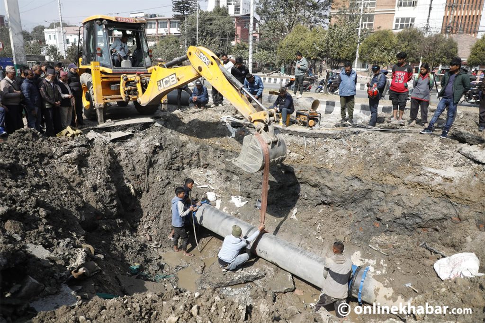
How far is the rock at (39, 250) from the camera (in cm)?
438.3
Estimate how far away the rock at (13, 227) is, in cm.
451.6
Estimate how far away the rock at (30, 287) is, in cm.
371.5
